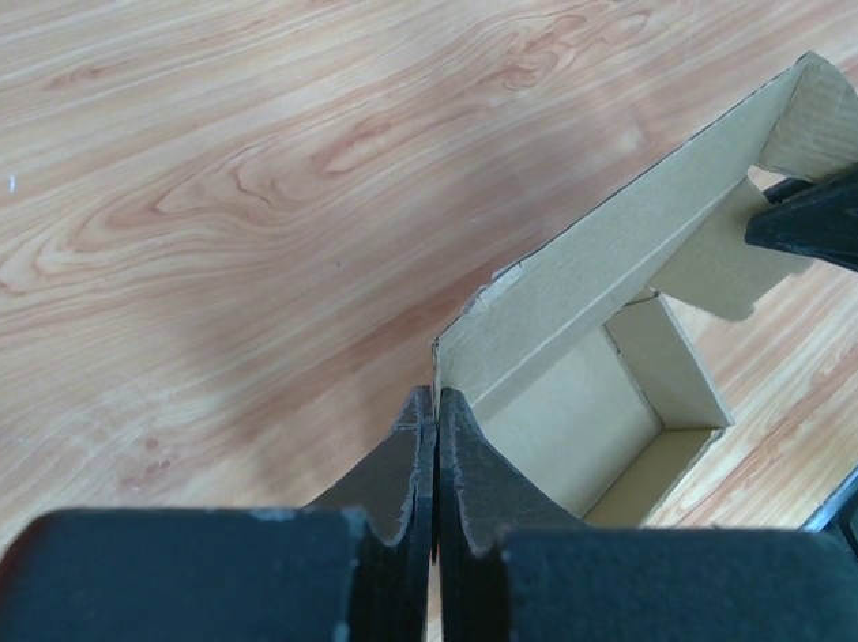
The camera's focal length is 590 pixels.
Question: Tell me which way, left or right, the TCP should go for the box at (538, 332).
Answer: right

Question: Camera distance of the box at (538, 332)? No need to be exact. Write numbers in words.
Answer: one hundred sixty-four millimetres

